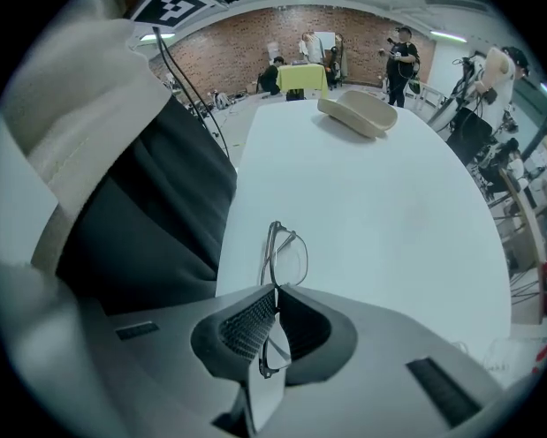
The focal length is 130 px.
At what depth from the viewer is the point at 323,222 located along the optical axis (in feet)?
0.559

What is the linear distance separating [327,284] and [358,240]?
6.8cm

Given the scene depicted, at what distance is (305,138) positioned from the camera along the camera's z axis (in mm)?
256

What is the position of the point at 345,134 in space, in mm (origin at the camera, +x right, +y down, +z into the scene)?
(156, -186, 242)

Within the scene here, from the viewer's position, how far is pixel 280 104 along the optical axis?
373mm

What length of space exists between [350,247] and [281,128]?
30.4 cm

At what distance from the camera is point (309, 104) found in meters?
0.342

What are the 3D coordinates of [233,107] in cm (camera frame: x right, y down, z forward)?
(-99.7, -276.6, 266.8)

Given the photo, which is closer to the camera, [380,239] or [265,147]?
[380,239]

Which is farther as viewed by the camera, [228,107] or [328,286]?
[228,107]

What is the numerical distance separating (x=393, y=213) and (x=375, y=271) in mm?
92

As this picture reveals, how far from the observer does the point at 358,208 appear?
168 mm

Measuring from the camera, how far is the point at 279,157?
24.0 cm

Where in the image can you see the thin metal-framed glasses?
[283, 256]

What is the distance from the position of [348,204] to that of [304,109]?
13.41 inches

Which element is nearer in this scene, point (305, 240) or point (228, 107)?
point (305, 240)

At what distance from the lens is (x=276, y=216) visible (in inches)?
7.37

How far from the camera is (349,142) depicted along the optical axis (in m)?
0.228
